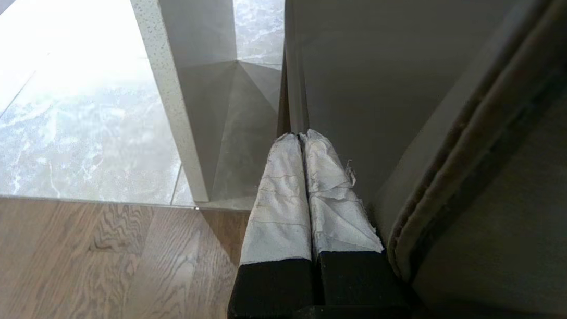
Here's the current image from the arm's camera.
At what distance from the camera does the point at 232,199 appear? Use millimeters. 905
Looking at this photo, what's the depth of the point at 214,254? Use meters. 0.813
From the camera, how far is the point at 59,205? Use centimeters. 86.4
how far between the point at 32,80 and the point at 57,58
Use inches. 5.2
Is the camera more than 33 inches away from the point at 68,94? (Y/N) Y.
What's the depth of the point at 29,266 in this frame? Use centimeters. 76.8
